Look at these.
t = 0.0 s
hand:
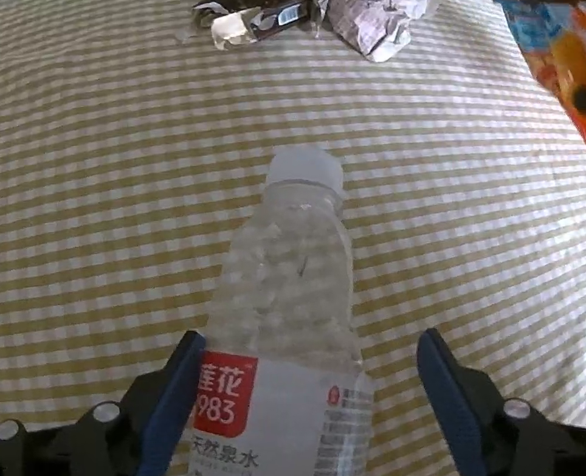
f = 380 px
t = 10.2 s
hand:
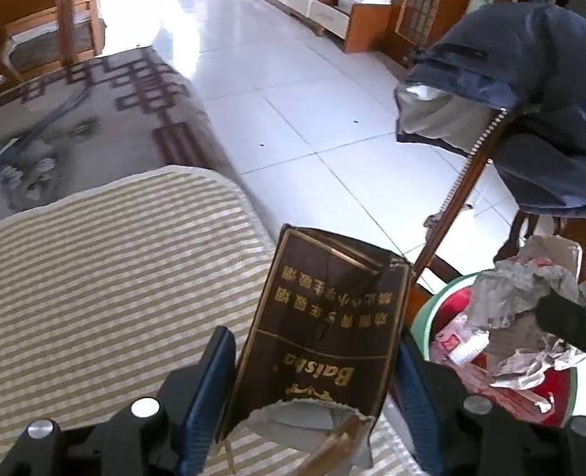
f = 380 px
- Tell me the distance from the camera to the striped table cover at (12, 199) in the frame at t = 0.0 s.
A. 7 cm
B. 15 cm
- B. 15 cm
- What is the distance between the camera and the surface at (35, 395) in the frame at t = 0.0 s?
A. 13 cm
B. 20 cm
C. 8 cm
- A. 13 cm
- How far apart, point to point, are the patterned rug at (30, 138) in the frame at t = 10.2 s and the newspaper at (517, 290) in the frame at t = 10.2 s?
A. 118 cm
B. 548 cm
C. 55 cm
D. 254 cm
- C. 55 cm
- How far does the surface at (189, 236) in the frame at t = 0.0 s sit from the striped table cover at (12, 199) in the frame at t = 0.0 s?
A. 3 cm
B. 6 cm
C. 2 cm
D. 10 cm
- D. 10 cm
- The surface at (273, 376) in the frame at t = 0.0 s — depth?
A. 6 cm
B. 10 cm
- B. 10 cm
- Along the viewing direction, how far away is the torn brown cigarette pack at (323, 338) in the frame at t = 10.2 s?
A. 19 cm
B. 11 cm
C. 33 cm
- B. 11 cm
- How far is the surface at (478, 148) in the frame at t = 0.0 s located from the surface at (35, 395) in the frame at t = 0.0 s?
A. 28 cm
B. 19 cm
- A. 28 cm
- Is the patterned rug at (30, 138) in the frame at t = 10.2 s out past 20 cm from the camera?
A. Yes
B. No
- A. Yes
